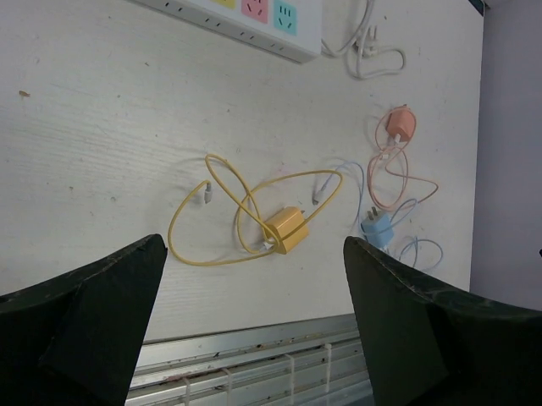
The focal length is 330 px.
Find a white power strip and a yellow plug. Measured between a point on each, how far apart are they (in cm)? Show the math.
White power strip: at (283, 27), depth ≈ 37.4 cm
Yellow plug: at (289, 219), depth ≈ 39.2 cm
Difference across the image ≈ 21.9 cm
Depth difference = 39.2 − 37.4 = 1.8 cm
Distance = √(difference across the image² + depth difference²) = √(21.9² + 1.8²) = 22.0 cm
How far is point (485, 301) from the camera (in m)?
0.077
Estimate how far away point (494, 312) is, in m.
0.064
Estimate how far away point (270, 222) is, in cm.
39.0
